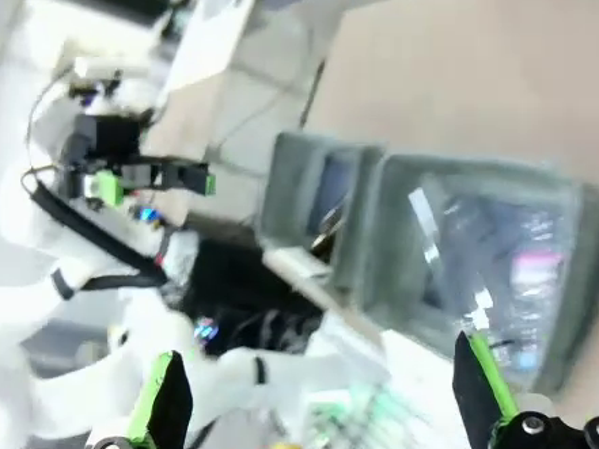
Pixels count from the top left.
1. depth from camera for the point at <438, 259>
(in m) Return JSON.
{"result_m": 0.633}
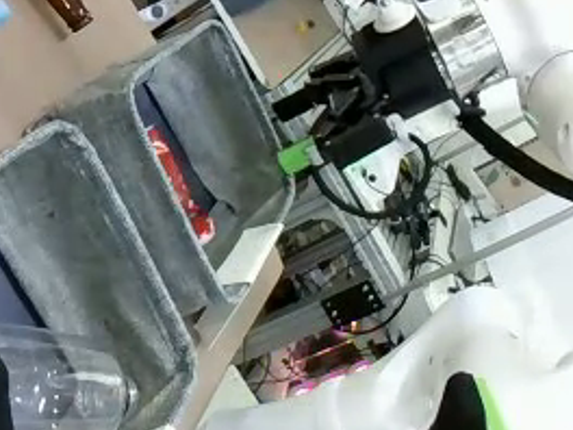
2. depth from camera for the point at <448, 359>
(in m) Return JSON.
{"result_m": 0.837}
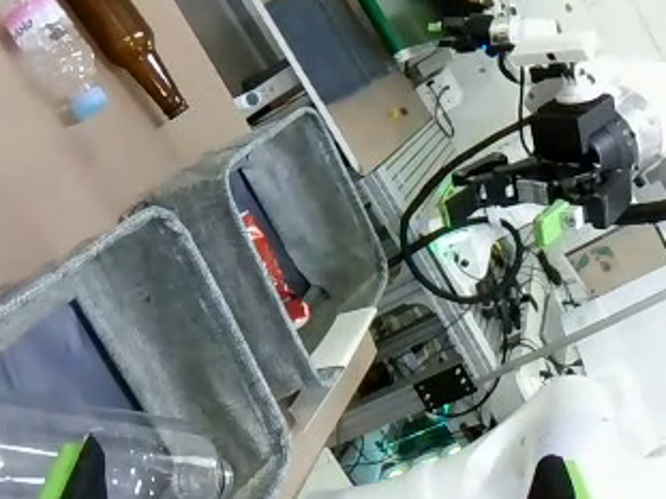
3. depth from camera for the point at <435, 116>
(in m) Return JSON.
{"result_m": 2.709}
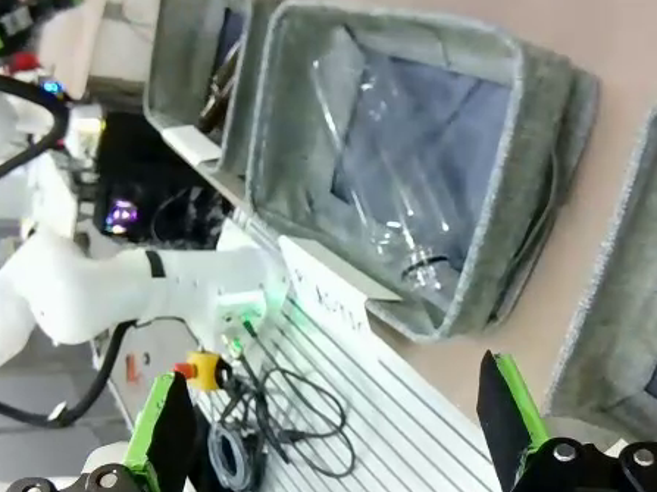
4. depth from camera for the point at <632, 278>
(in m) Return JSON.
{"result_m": 0.303}
